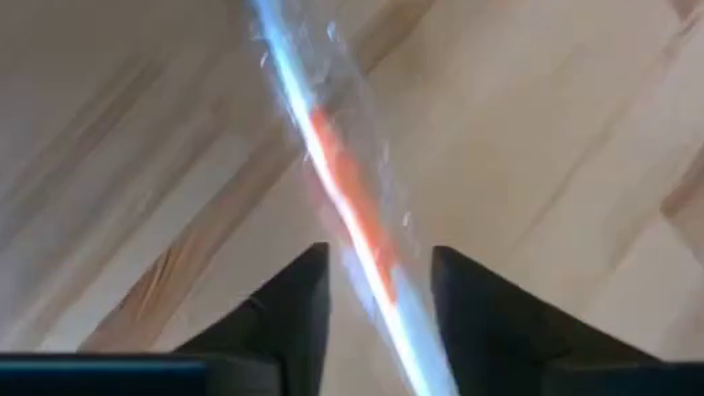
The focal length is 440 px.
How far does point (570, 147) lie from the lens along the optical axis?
0.16 m

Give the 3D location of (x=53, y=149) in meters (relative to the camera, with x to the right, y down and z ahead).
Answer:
(-0.074, -0.012, 0.105)

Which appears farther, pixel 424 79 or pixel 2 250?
pixel 424 79

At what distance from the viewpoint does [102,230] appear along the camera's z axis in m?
0.11

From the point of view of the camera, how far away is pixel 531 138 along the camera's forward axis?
0.504 feet

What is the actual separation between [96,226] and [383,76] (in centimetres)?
8.9

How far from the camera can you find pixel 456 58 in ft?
0.46

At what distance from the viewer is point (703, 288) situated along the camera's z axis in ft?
0.65

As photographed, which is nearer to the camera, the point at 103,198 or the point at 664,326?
the point at 103,198

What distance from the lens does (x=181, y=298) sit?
0.12 meters

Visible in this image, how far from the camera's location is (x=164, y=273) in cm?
11.9

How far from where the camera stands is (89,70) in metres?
0.10

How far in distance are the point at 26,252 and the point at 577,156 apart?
6.93 inches

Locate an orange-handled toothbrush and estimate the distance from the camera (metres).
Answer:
[338,177], 0.127 metres

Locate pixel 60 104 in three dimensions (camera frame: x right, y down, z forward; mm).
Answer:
(-72, -23, 104)

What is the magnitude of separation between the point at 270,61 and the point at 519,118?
8.7cm

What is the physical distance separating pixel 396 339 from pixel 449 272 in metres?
0.06

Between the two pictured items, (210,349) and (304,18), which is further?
(304,18)
